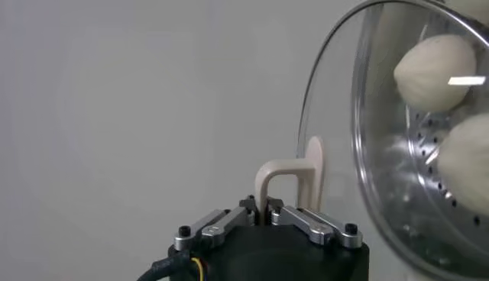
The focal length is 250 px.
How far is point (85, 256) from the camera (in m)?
0.632
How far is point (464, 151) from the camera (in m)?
0.183
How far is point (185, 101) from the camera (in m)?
0.541
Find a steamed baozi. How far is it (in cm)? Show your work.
Location: (440, 59)
Edge pixels: (418, 44), (457, 103)
Size in the image = sqrt((457 - 418)^2 + (103 - 44)^2) = 71 px
Physical size ≈ 7.2 cm
Distance from the camera = focal length * physical size / size in the image = 250 * 7.2 / 71 = 25.4 cm
